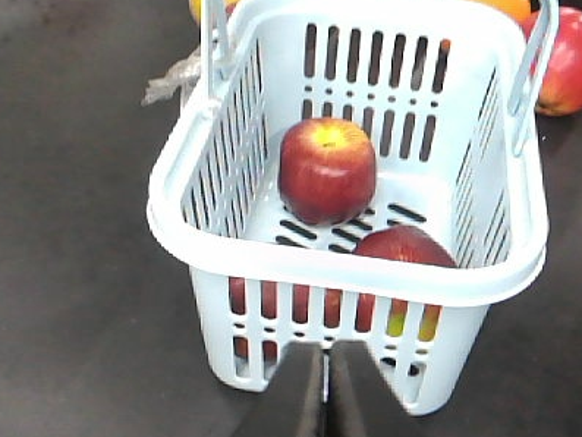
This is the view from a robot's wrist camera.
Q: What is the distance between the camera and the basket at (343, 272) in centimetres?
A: 31.9
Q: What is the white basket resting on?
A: a dark surface
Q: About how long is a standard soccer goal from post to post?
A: A standard soccer goal is about 7.3 meters wide between the posts.
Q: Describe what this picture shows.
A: A white plastic basket with slotted sides holds red apples on a dark surface, with more fruit behind it and a dark gripper at the bottom edge.
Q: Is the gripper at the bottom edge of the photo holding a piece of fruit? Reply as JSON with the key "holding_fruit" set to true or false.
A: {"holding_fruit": false}
